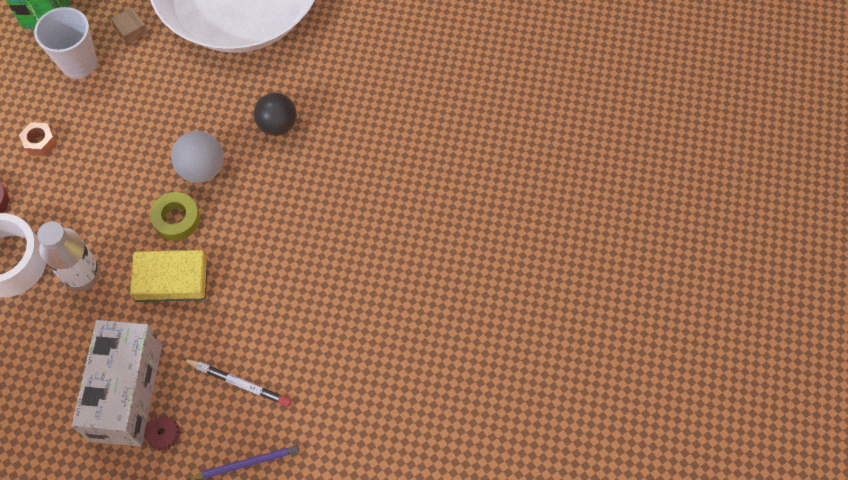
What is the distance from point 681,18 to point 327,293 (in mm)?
641

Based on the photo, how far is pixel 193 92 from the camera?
144.9 centimetres

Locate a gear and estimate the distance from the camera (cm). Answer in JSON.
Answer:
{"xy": [158, 428], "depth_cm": 124.4}

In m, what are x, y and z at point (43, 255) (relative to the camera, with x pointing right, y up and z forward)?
(-0.448, -0.018, 1.250)

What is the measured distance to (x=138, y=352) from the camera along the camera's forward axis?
121.8 cm

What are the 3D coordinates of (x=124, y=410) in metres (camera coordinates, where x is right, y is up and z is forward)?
(-0.336, -0.191, 1.191)

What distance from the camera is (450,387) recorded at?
1.281 metres

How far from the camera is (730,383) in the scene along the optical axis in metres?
1.284

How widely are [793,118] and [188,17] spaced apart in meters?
0.848

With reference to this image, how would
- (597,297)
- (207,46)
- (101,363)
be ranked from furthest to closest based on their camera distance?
(207,46) → (597,297) → (101,363)

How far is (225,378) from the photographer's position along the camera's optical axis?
4.180ft

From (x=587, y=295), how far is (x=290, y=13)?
57.9 centimetres

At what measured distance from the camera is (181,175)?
4.452 ft

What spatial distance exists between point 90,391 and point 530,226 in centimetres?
57.4

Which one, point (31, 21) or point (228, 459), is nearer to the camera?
point (228, 459)

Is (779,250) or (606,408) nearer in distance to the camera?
(606,408)

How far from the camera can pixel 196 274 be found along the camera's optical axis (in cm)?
130.7

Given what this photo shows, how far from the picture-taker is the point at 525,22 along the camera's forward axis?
1.498 m
